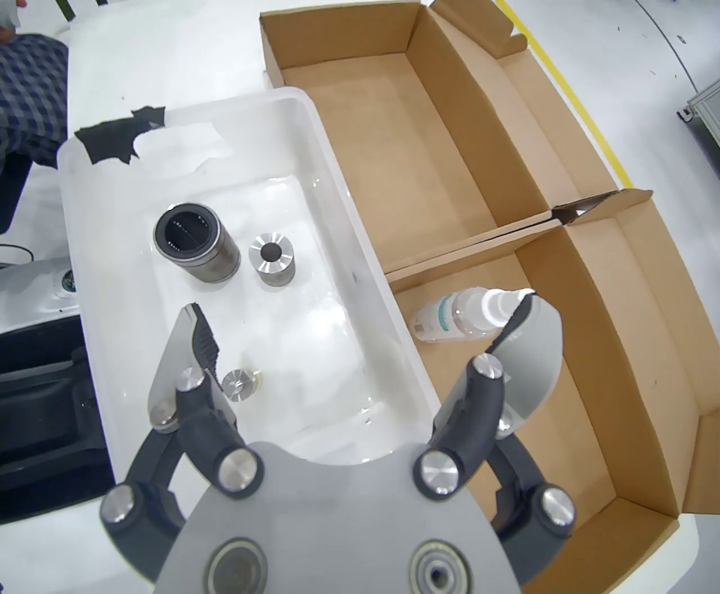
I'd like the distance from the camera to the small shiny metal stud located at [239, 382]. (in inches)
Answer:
8.1 inches
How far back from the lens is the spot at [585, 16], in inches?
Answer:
66.2 inches
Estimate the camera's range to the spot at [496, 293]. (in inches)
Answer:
6.7 inches
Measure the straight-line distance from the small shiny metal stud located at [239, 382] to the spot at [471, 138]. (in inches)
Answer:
14.4 inches
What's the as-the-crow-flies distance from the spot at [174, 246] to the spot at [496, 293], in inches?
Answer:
9.7 inches
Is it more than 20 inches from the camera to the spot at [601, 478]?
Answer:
No
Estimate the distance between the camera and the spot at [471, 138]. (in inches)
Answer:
12.6 inches
